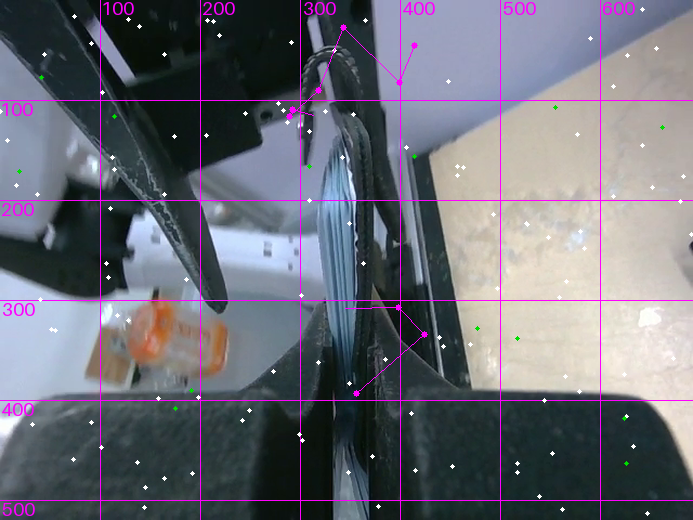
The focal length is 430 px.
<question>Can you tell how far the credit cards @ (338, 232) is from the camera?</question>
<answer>10.4 cm</answer>
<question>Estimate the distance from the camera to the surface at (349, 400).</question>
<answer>10.0 cm</answer>
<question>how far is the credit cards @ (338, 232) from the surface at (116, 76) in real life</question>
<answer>10.3 cm</answer>
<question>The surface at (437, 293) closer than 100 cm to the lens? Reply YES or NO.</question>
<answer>YES</answer>
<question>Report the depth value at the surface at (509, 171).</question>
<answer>55.0 cm</answer>
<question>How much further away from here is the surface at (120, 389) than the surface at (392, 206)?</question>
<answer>231.4 cm</answer>
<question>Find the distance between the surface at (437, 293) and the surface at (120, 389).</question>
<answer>252.7 cm</answer>
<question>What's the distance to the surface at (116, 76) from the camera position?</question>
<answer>14.3 cm</answer>
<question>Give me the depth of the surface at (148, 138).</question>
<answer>15.2 cm</answer>
